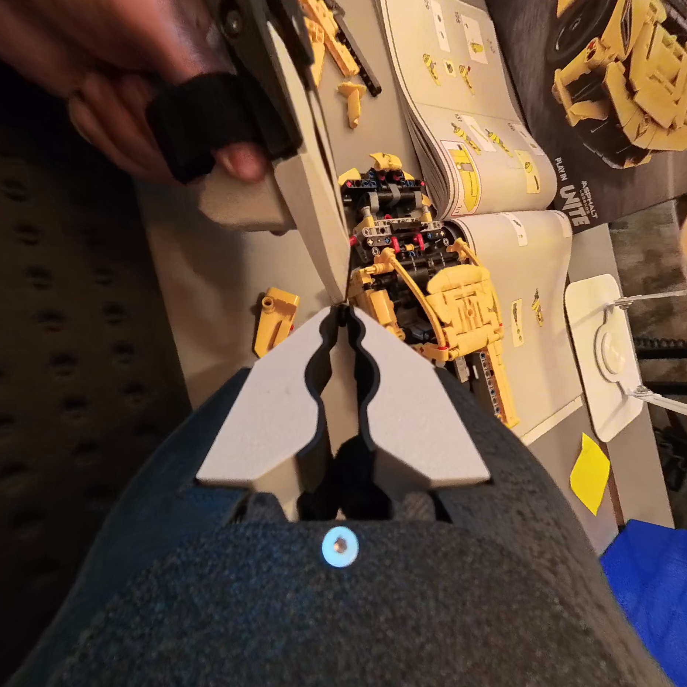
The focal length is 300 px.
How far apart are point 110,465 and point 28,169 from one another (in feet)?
0.49

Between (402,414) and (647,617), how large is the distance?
0.44 meters

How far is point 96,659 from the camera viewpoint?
0.129ft

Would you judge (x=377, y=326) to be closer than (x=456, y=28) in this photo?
Yes

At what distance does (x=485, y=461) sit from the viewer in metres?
0.07

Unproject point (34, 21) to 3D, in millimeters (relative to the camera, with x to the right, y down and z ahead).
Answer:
(-120, -125, 116)

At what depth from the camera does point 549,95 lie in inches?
14.32

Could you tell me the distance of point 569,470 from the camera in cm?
36.9

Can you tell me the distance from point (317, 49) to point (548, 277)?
1.090 feet

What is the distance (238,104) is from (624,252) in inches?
115.28

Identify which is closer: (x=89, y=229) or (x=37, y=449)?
(x=37, y=449)

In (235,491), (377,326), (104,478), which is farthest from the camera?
(104,478)

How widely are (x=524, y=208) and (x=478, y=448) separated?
378 millimetres

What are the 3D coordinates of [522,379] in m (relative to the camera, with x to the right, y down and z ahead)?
(0.206, 0.041, 0.341)

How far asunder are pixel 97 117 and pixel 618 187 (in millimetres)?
494

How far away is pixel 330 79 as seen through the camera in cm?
26.0

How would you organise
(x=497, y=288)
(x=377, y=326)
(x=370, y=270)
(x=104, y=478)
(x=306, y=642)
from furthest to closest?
(x=497, y=288) → (x=370, y=270) → (x=104, y=478) → (x=377, y=326) → (x=306, y=642)

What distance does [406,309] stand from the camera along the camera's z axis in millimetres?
243

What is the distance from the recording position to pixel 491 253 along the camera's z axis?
28.9 cm

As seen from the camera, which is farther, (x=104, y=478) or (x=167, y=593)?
(x=104, y=478)

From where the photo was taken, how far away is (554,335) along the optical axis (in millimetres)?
377

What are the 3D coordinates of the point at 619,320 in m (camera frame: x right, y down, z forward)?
(0.428, -0.036, 0.456)

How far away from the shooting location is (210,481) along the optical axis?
6.4 cm
